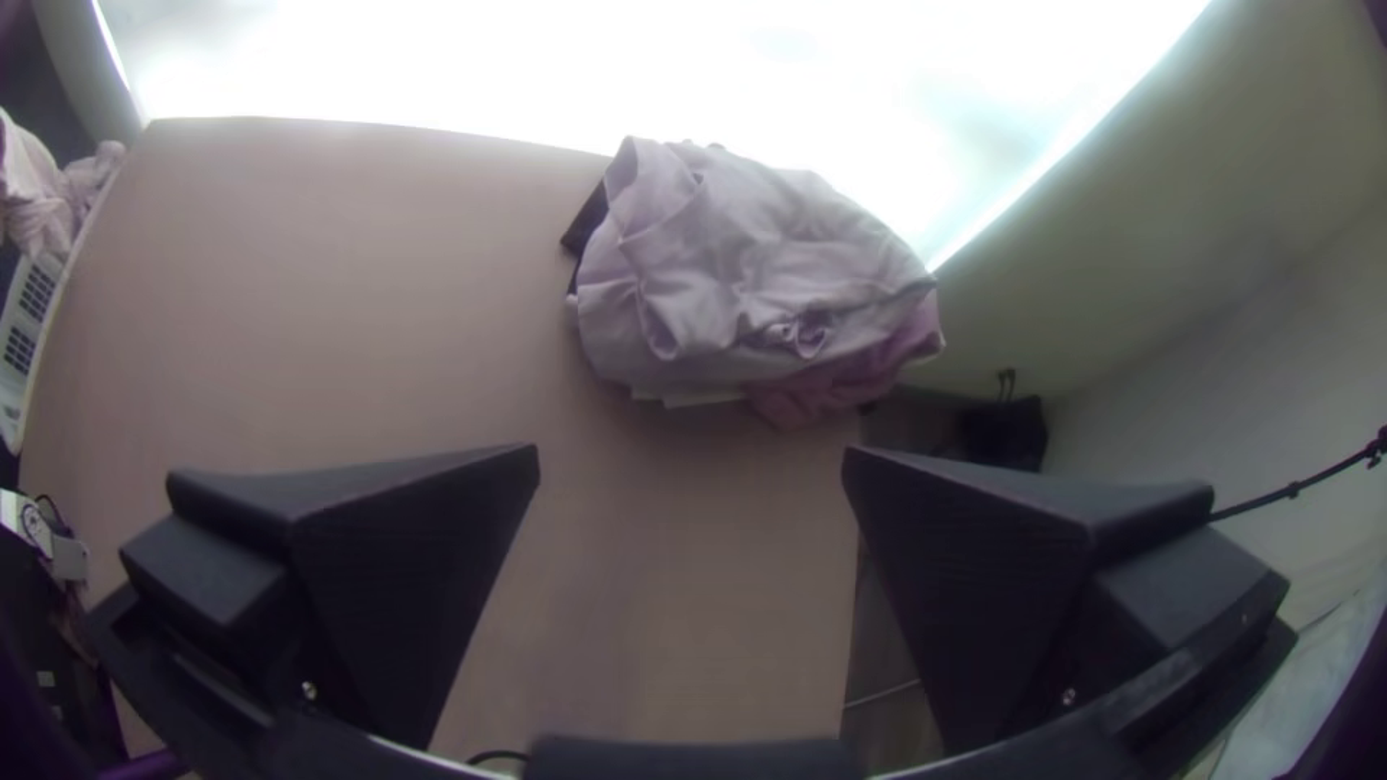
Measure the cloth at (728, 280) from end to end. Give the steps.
Actual size ≈ 30.6 cm
Edge pixels: (586, 243), (917, 331)
Size in the image = sqrt((917 - 586)^2 + (331 - 243)^2) = 342 px
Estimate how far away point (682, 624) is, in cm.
37.1
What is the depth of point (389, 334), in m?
0.405
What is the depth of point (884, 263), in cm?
42.0
